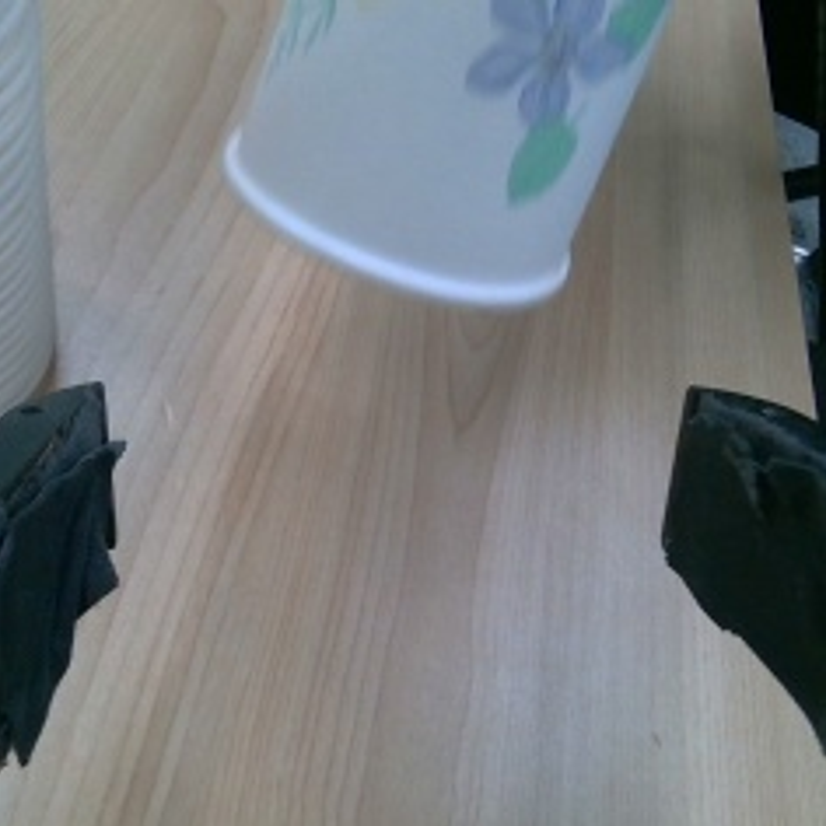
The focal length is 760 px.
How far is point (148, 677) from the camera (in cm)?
16.9
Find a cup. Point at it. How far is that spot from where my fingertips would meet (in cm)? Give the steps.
Where the fingertips would meet: at (382, 433), depth ≈ 11.2 cm
Cup: at (421, 145), depth ≈ 11.2 cm
Ahead = object depth - fingertip depth = 11.2 - 11.2 = 0.0 cm
Right of the fingertips ≈ 0.6 cm
Down from the fingertips ≈ -4.3 cm
Distance = √(ahead² + right² + down²) = √(0.0² + 0.6² + (-4.3)²) = 4.3 cm
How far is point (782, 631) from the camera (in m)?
0.07
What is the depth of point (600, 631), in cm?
20.2
